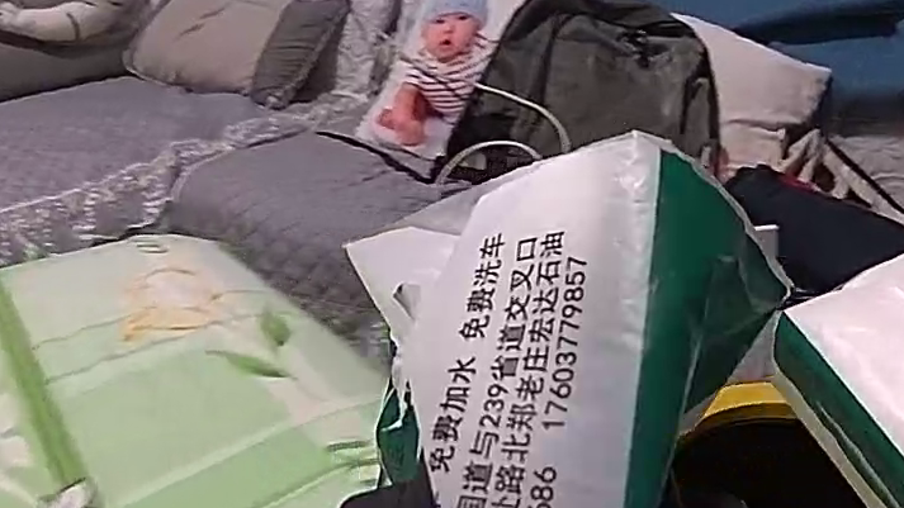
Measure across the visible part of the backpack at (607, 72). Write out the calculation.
Physical span ≈ 38.0 cm
Edge pixels: (485, 70), (713, 75)
Span in pixels = √((713 - 485)² + (75 - 70)²) = 228 px
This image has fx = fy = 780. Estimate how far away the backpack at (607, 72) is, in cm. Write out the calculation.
Depth = focal length · physical span / span in pixels = 780 · 38.0 / 228 = 130.0 cm
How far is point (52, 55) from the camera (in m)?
1.533
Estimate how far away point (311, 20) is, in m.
1.632
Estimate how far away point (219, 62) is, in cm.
158.8
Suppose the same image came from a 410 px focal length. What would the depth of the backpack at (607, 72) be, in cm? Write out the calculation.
Depth = focal length · physical span / span in pixels = 410 · 38.0 / 228 = 68.3 cm
